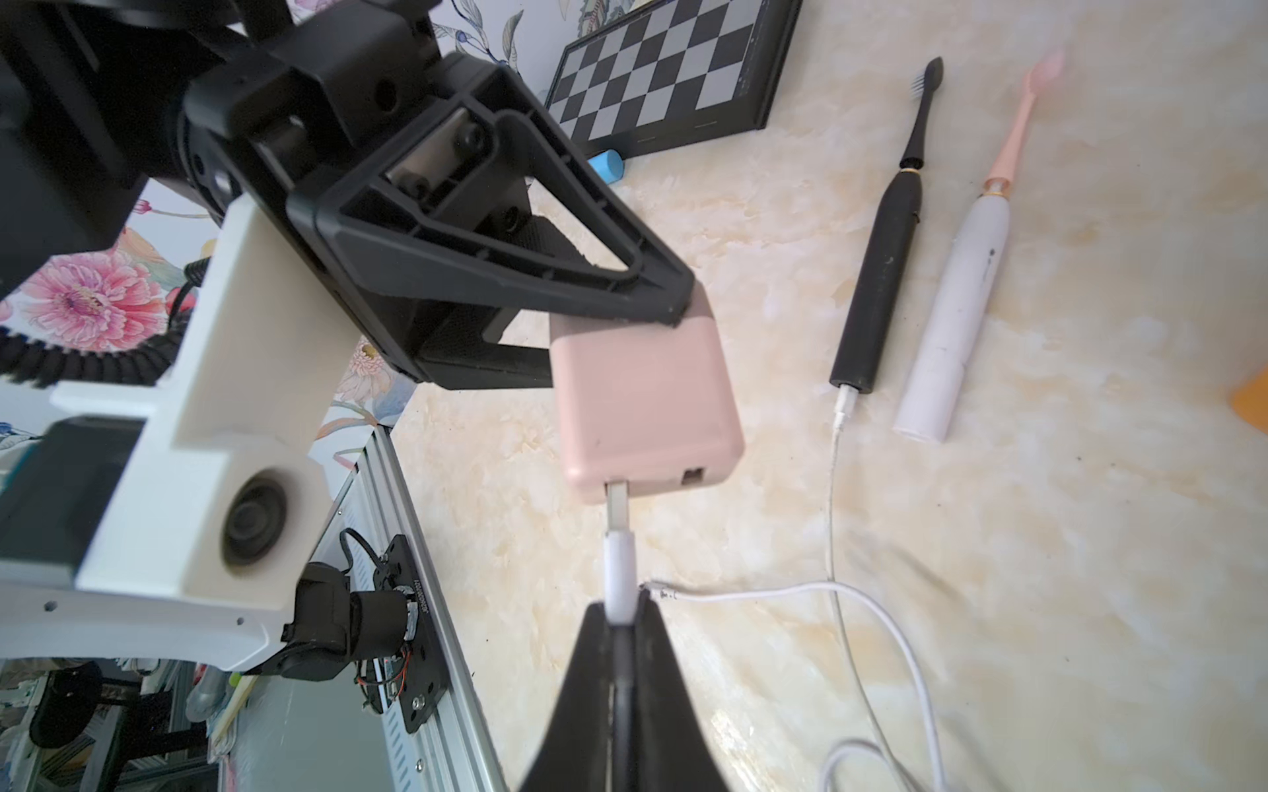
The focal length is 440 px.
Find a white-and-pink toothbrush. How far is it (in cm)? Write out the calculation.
Pixel: (922, 422)
Edges: (916, 438), (1036, 64)
Apparent span = √((1036 − 916)² + (438 − 64)²) = 393 px
Actual span ≈ 22.2 cm
Depth = focal length × actual span ÷ apparent span = 440 × 22.2 ÷ 393 = 24.9 cm
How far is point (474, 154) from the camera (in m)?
0.11
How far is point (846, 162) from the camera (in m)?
0.33
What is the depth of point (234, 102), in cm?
8.4
